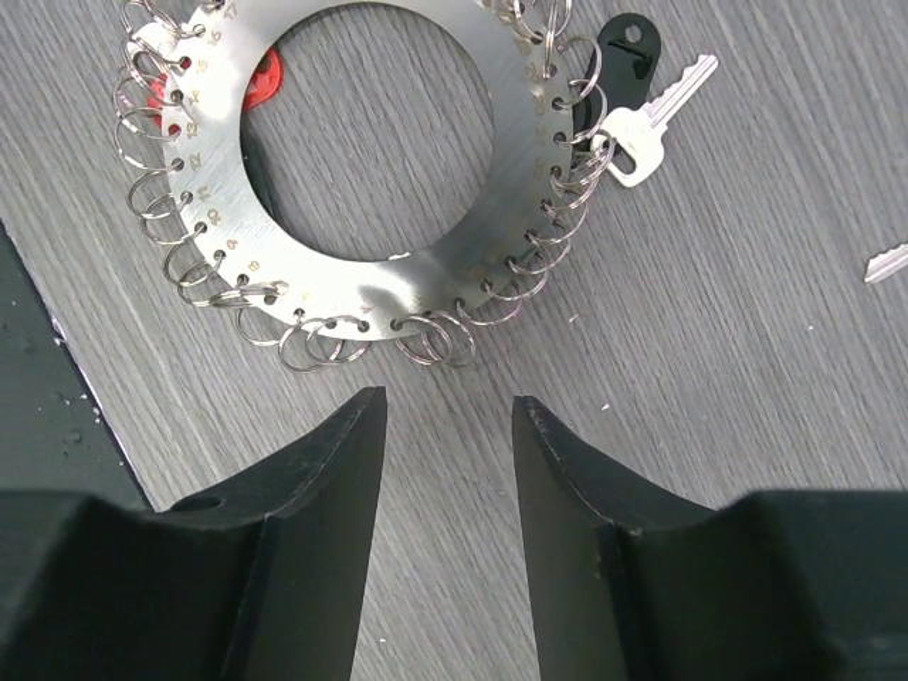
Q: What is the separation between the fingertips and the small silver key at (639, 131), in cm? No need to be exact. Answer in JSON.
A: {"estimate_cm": 12}
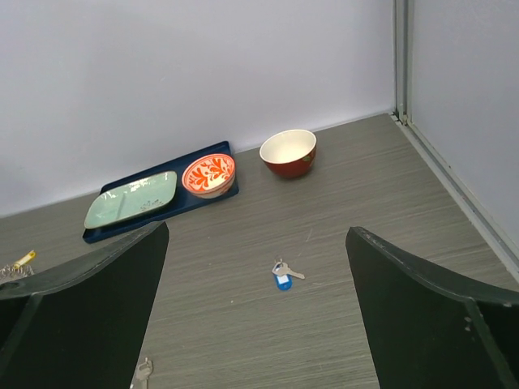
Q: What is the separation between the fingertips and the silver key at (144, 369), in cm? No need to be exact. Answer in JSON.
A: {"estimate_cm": 40}
